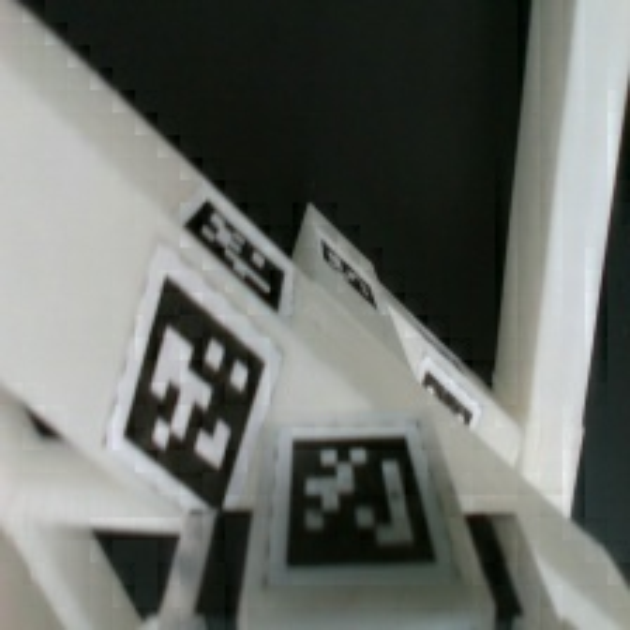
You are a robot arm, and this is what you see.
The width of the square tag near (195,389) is 2.6 cm.
